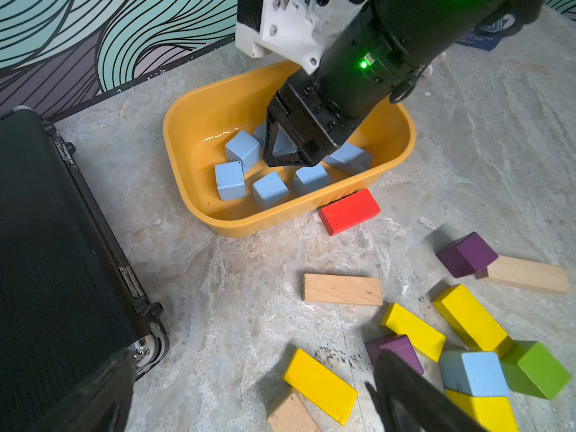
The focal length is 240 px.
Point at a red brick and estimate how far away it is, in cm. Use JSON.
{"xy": [350, 211], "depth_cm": 26.9}
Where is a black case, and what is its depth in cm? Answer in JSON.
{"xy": [6, 262], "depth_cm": 20.5}
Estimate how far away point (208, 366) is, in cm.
23.2
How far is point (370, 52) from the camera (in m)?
0.158
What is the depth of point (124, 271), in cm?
22.0
